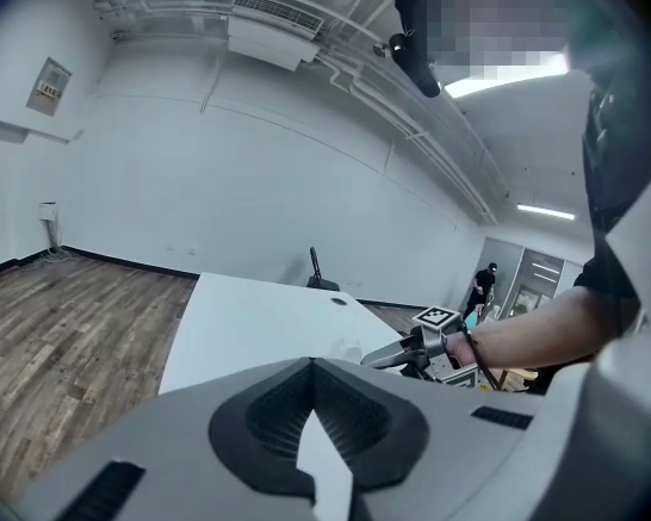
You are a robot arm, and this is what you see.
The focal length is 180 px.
Estimate the camera's range to pixel (333, 217). [m]

2.50 metres

Give me the range from the camera to pixel (270, 105). [m]

1.79 metres

Distance between pixel (270, 105) and pixel (382, 209) please
[m]

2.16 metres

At what distance from the camera does pixel (382, 209) appear in m?

2.78 metres

